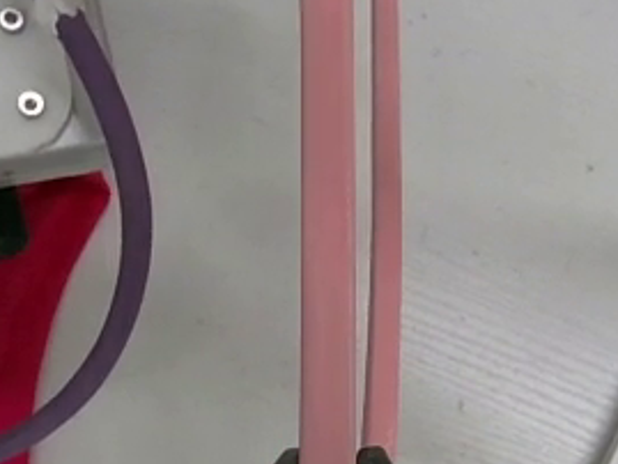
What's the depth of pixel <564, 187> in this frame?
The distance from the camera to pixel <564, 187> is 0.394 metres.
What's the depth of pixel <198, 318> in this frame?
The distance from the camera to pixel <198, 318> is 0.381 metres.
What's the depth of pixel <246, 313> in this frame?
The distance from the camera to pixel <246, 313> is 0.381 metres.
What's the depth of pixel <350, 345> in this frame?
The distance from the camera to pixel <350, 345> is 0.119 metres.
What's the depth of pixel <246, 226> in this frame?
The distance from the camera to pixel <246, 226> is 0.393 metres.
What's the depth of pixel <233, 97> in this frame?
The distance from the camera to pixel <233, 97> is 0.413 metres.
